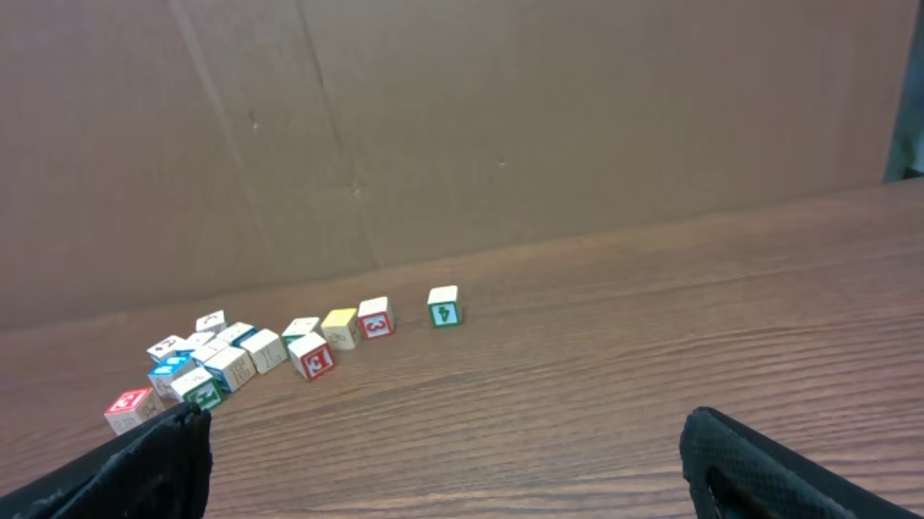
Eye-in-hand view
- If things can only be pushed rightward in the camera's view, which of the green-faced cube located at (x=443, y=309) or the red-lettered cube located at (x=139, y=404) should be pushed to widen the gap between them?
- The green-faced cube.
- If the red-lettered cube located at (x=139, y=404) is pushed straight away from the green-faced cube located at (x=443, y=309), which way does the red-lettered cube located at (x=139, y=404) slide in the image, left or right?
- Left.
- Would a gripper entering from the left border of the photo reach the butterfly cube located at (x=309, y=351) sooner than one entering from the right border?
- Yes.
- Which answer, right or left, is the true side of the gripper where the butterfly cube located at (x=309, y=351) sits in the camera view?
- Left.
